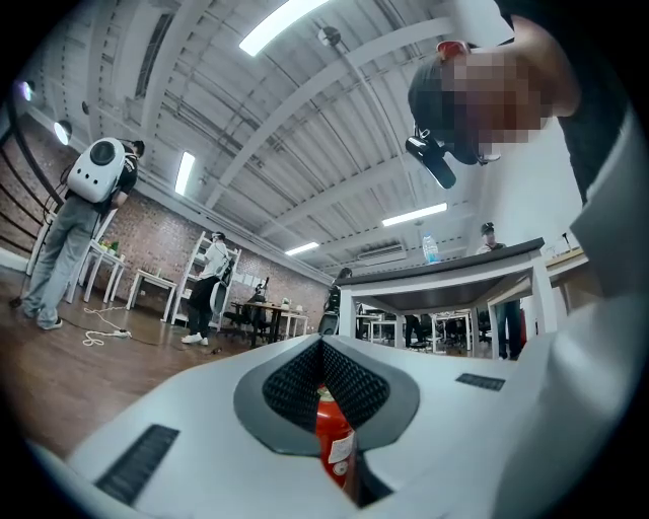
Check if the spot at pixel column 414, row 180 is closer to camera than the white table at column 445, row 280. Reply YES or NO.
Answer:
NO
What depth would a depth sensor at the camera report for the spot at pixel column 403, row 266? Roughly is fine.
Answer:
5.4 meters
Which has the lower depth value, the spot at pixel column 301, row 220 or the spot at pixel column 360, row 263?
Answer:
the spot at pixel column 301, row 220
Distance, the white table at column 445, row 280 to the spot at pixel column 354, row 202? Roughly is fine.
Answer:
3.2 meters
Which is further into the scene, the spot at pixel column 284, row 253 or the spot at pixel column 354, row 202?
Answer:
the spot at pixel column 284, row 253
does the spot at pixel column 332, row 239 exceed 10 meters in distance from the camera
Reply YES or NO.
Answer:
NO
